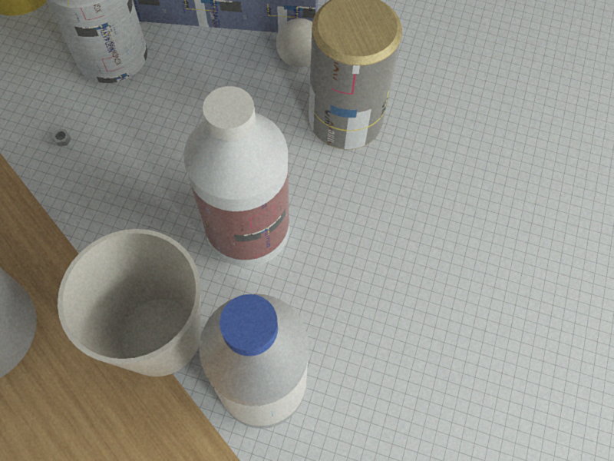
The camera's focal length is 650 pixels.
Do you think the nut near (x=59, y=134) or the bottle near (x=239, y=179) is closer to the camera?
bottle
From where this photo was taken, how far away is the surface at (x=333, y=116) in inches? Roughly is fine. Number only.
21
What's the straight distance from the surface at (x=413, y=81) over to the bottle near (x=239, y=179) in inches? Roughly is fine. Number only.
10
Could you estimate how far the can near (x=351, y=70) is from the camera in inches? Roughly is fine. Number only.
18
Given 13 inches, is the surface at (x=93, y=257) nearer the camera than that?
No.
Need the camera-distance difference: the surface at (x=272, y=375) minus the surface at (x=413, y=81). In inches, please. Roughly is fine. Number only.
-9
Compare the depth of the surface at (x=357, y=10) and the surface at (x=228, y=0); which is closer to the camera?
surface at (x=357, y=10)
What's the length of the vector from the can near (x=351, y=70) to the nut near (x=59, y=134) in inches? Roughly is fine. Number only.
11
